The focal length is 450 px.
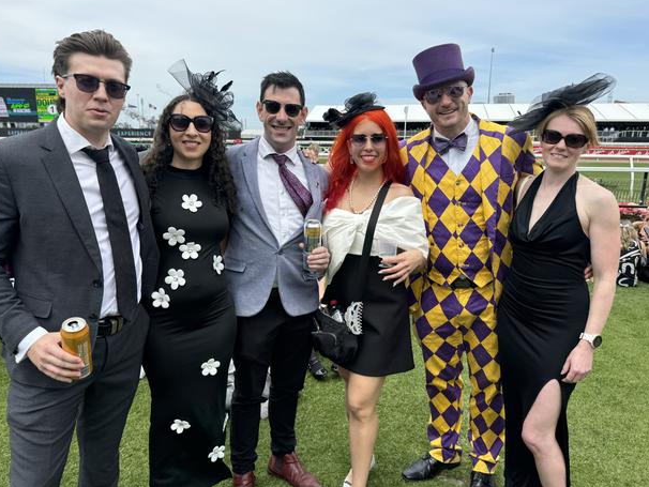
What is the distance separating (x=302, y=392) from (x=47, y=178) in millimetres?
3056

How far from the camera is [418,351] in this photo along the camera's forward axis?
512 centimetres

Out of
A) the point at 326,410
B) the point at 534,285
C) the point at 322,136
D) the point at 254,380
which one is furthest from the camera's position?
the point at 322,136

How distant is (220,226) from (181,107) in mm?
658

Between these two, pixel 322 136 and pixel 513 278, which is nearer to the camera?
pixel 513 278

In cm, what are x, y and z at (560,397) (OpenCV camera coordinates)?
(115, 75, 223)

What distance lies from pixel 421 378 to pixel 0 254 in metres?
3.71

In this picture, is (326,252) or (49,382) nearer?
(49,382)

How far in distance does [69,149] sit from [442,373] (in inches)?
96.0

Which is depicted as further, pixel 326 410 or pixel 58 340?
pixel 326 410

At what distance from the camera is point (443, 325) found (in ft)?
9.11

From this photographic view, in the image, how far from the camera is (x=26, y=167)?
1691 mm

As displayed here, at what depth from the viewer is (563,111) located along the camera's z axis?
2.22 m

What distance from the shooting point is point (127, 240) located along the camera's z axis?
6.47 ft

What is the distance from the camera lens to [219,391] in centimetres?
254

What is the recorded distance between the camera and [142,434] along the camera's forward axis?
347cm

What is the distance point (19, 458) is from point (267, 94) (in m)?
2.13

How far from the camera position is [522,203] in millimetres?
2408

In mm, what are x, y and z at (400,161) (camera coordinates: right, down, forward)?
(452, -494, 2699)

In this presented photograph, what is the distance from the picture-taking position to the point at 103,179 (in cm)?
191

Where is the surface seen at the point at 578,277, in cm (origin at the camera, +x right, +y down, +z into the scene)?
(123, 17, 221)

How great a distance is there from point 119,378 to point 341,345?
112cm

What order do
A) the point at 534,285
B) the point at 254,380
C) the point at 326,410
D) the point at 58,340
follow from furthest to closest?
the point at 326,410 > the point at 254,380 > the point at 534,285 > the point at 58,340
